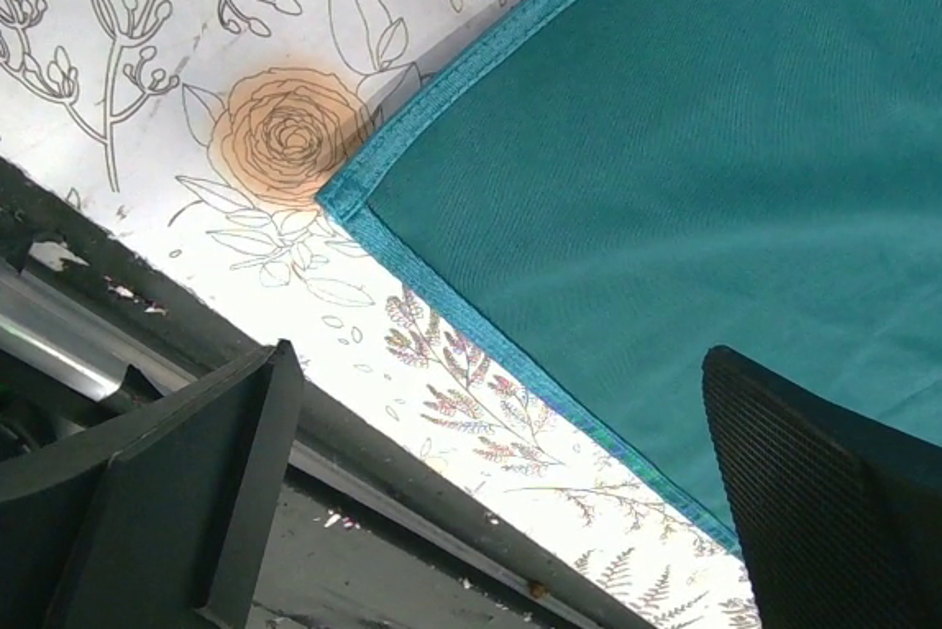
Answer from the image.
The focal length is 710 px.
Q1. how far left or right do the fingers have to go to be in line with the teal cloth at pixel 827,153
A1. 0.097 meters to the right.

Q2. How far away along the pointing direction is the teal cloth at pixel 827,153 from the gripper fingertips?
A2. Roughly 0.076 meters.

